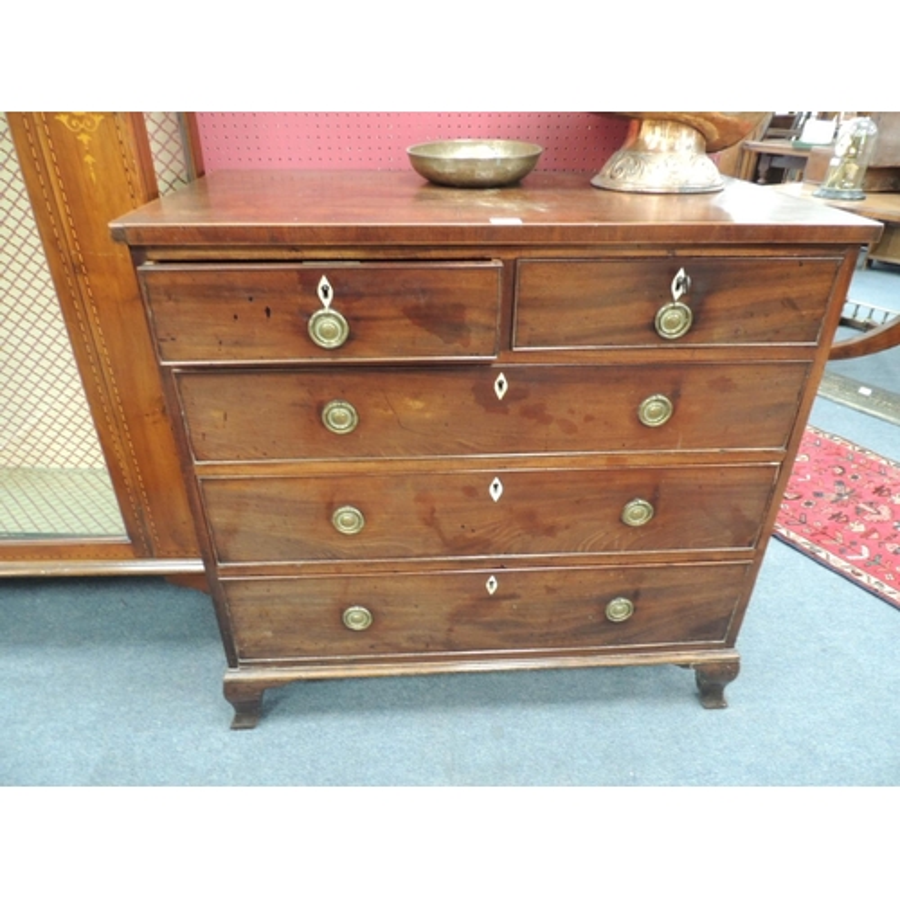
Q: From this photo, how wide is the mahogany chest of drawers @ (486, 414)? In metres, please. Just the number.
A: 0.997
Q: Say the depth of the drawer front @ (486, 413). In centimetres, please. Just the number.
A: 128.2
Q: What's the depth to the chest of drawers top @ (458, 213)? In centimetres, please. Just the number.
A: 120.0
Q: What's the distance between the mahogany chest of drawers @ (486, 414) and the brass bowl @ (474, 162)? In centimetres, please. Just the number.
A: 41.5
